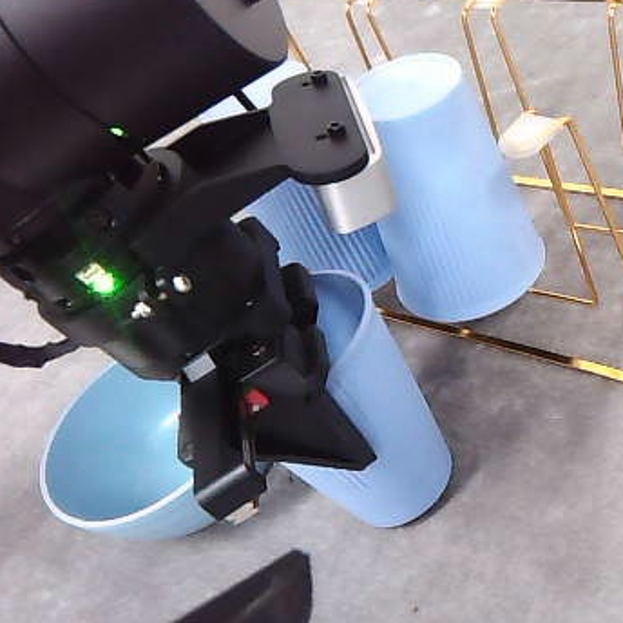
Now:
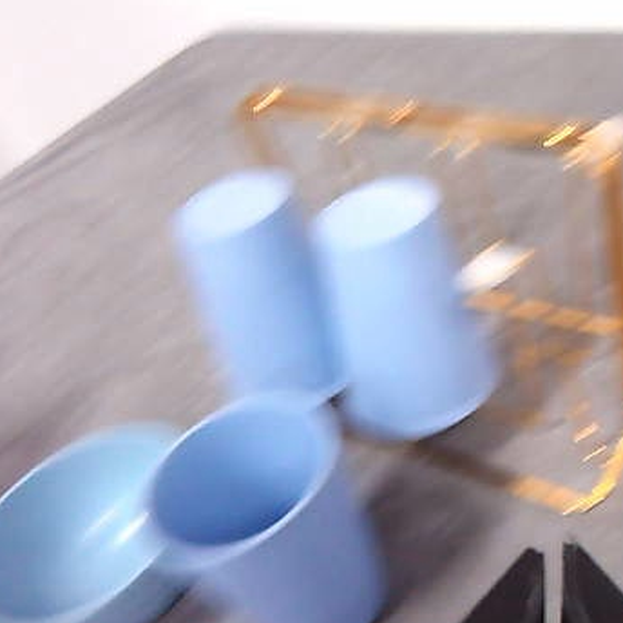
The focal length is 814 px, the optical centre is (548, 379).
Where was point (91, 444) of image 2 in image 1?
hidden
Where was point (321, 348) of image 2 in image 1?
[365, 235]
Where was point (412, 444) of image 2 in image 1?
[466, 328]
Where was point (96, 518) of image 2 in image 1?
[159, 421]
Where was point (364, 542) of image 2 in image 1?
[428, 428]
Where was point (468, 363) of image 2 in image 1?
[519, 240]
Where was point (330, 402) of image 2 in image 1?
[378, 294]
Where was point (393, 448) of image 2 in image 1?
[448, 333]
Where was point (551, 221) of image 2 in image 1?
[592, 89]
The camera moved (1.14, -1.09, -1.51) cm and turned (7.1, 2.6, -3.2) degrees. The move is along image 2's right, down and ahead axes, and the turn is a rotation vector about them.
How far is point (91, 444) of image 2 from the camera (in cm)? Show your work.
Match in image 1: hidden, so can't triangulate
Estimated depth ≈ 44.9 cm
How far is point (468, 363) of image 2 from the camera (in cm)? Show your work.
Match in image 1: (519, 240)
Lens distortion: small
With the camera's turn undone = (519, 240) rotated by (-7.1, -2.6, 3.2) degrees = (487, 340)
Shift in y = 340 - 363 = -23 px
Pixels from centre = 340 - 379 = -39 px
Depth = (focal length * move down - pixels from centre * move ahead) / shift = (814 * (-1.09) - (-39) * (-1.51)) / (-23) = (-887.26 - 58.89) / (-23) = -946.15 / (-23) = 41.1 cm
